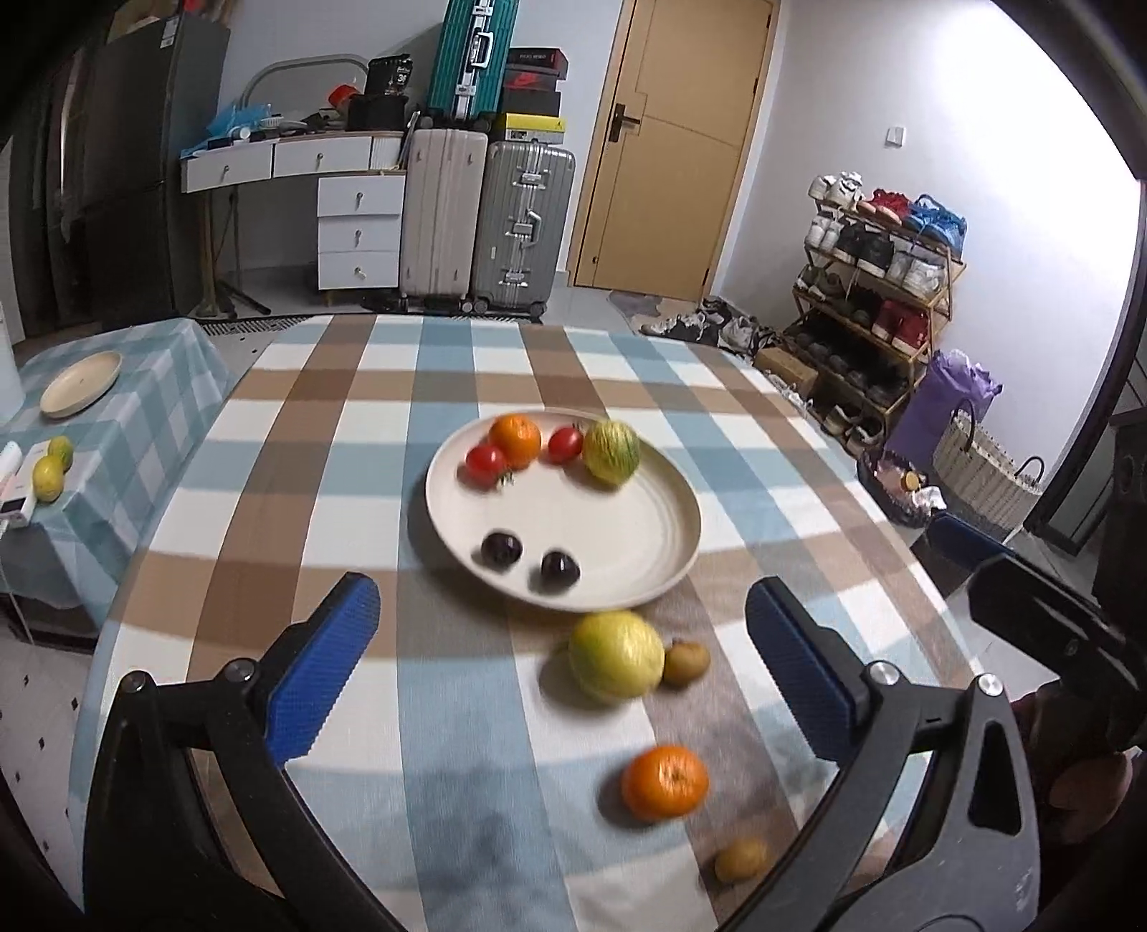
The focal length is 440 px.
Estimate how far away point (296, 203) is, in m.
1.635
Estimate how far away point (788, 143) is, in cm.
186.4
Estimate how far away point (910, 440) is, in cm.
117.7
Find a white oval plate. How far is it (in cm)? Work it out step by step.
Pixel: (635, 538)
Edges: (425, 486), (699, 534)
Size in pixels = √((699 − 425)² + (534 − 486)²) = 278 px
Actual size ≈ 19.8 cm
Depth = focal length × actual size / size in pixels = 440 × 19.8 / 278 = 31.3 cm
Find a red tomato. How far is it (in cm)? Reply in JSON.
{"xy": [567, 438], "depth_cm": 36.2}
